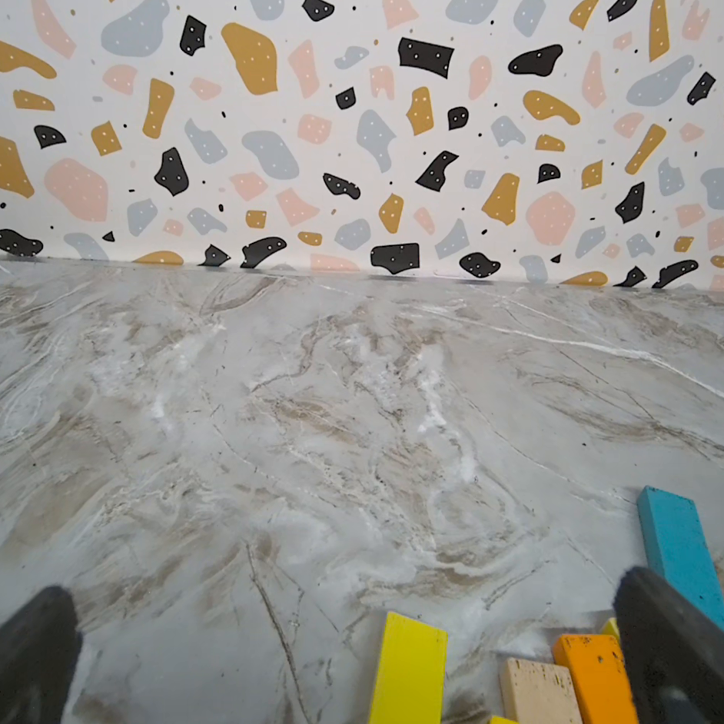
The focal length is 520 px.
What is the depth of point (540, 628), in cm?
26.9
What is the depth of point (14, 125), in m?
0.471
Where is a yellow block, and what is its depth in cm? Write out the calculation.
Location: (406, 681)
Edges: (374, 684), (443, 691)
Size in pixels = sqrt((443 - 374)**2 + (691 - 684)**2) = 69 px
True size ~ 3.0 cm
Distance = focal length * true size / size in pixels = 520 * 3.0 / 69 = 22.6 cm
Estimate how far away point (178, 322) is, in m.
0.448
